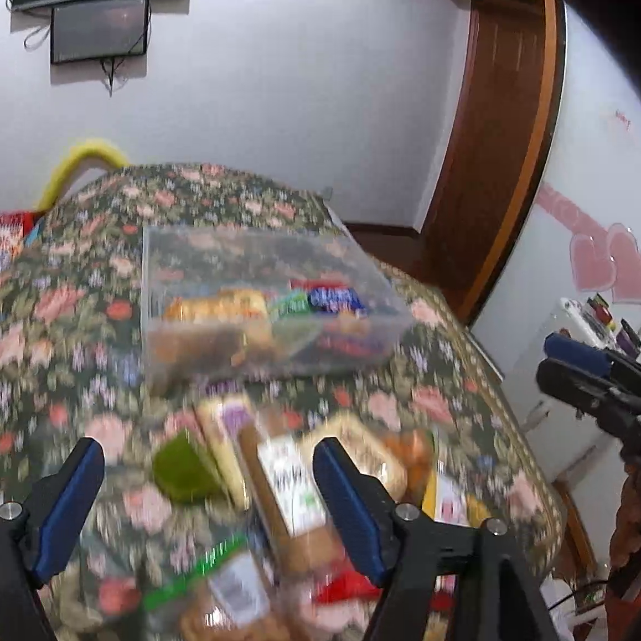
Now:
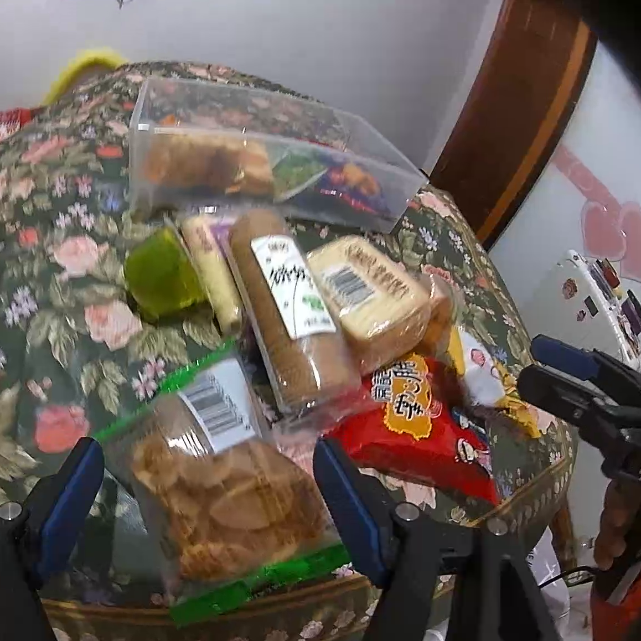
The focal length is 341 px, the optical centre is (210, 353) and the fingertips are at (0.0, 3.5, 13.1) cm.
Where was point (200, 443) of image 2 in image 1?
[227, 618]
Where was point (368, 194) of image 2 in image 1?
[362, 336]
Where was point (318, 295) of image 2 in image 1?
[312, 489]
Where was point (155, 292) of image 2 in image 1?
[181, 485]
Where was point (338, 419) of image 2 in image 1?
[329, 574]
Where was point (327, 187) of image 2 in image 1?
[323, 339]
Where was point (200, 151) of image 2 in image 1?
[205, 333]
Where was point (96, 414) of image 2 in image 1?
[145, 585]
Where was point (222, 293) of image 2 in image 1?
[234, 479]
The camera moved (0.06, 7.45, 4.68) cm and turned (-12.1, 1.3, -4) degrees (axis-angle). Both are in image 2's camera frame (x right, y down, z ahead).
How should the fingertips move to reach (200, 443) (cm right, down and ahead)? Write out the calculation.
In image 1: (227, 618)
Lens distortion: too large to triangulate
Depth by eye ~ 11.3 cm
Right of the camera = (x - centre x) * depth / focal length = (200 - 210) * 11.3 / 341 = -0.3 cm
Down from the camera = (y - centre y) * depth / focal length = (443 - 353) * 11.3 / 341 = 3.0 cm
Offset = (right, down, depth) - fingertips = (-0.3, 3.0, 11.3) - (0.0, 3.5, 13.1) = (-0.3, -0.5, -1.8) cm
Between the fingers? yes
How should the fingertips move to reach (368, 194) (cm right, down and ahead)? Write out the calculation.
In image 1: (362, 336)
Lens distortion: too large to triangulate
Depth by eye ~ 24.9 cm
Right of the camera ~ 13.7 cm
Down from the camera ~ -13.8 cm
Offset = (right, down, depth) - fingertips = (13.7, -13.8, 24.9) - (0.0, 3.5, 13.1) = (13.7, -17.3, 11.8) cm
Between the fingers? no
